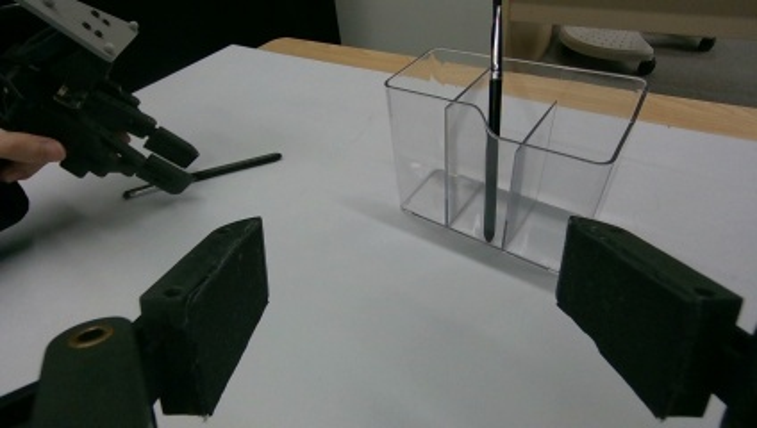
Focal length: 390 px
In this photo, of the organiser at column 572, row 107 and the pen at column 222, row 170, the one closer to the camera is the organiser.
